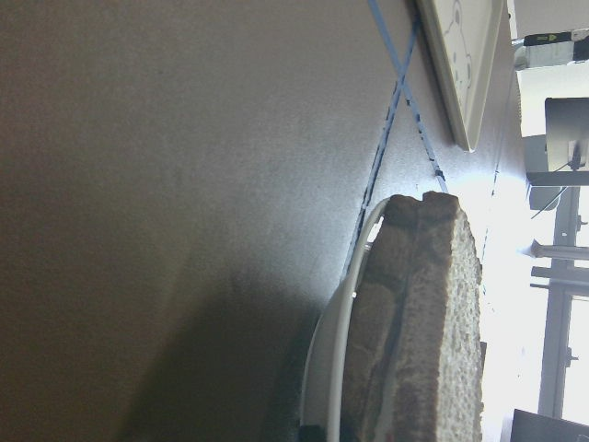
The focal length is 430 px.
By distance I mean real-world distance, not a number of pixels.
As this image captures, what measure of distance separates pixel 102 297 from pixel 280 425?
0.118 metres

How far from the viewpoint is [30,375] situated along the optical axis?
0.341 ft

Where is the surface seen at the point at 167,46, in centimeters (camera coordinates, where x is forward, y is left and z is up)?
(13.1, 3.9, 5.4)

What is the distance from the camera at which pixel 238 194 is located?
0.535 ft

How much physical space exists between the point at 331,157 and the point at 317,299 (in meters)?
0.073

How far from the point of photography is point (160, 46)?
129 millimetres

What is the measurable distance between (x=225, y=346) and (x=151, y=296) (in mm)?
42

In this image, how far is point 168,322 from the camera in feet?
0.455

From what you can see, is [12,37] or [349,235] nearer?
[12,37]

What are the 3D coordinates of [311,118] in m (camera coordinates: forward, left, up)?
(0.203, -0.008, 0.050)

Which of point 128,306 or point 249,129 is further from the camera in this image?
point 249,129

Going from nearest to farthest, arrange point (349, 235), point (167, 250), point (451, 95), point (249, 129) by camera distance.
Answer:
1. point (167, 250)
2. point (249, 129)
3. point (349, 235)
4. point (451, 95)

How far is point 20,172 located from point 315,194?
13.4 centimetres

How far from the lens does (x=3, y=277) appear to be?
0.097 metres

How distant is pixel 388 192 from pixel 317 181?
9.6 centimetres

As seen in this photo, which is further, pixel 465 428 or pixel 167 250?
pixel 465 428

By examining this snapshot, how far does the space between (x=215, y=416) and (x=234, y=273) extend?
5.4cm

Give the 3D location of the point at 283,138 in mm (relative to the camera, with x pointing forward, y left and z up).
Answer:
(185, 5, 37)

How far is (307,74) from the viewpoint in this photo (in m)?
0.198

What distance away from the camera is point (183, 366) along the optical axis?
0.146 metres

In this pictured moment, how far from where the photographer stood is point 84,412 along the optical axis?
116mm

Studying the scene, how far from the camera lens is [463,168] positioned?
0.472m

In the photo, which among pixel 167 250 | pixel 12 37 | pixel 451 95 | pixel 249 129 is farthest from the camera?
pixel 451 95
